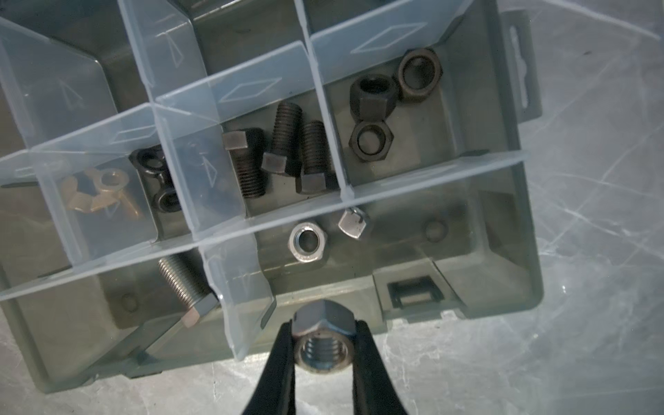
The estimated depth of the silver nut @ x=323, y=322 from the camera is 7.6 cm.
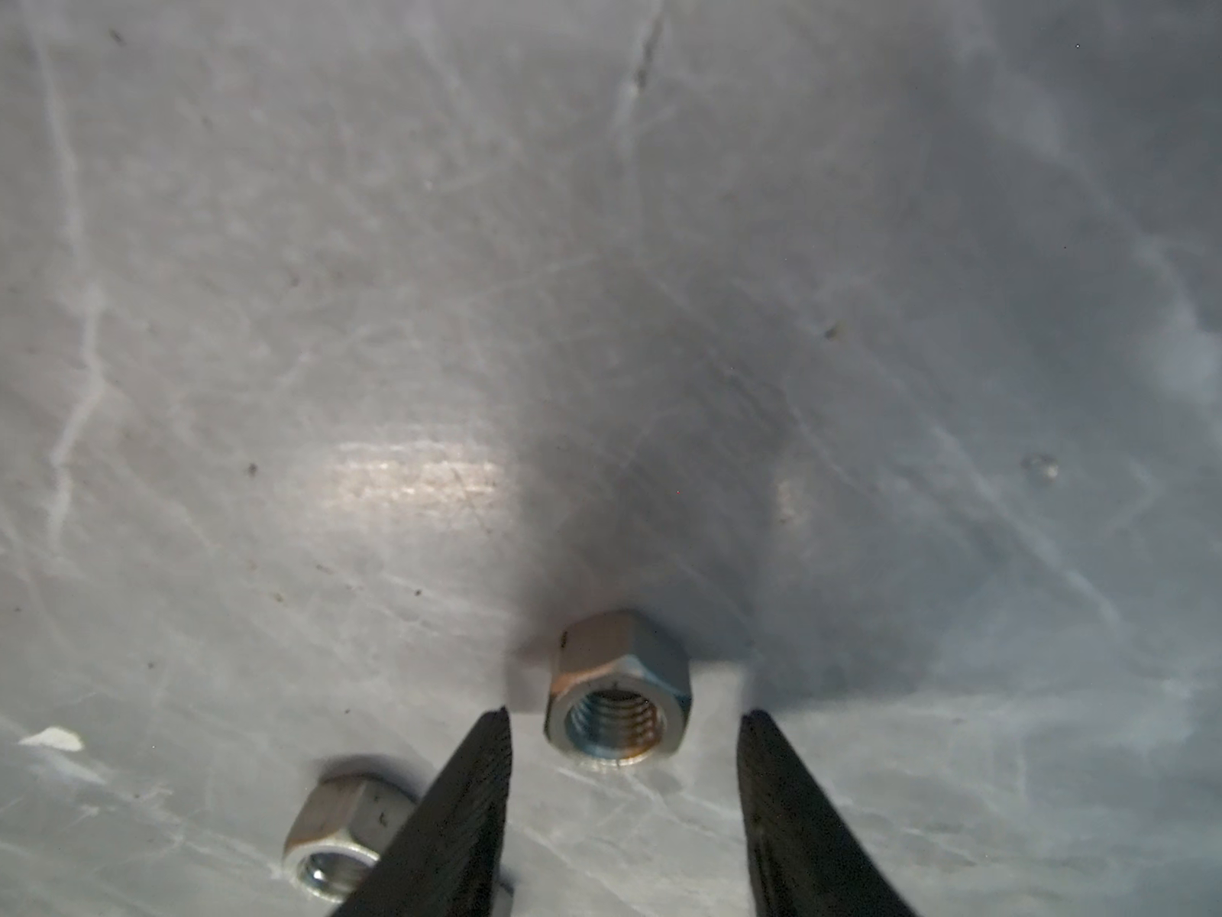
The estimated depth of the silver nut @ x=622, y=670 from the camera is 8.2 cm.
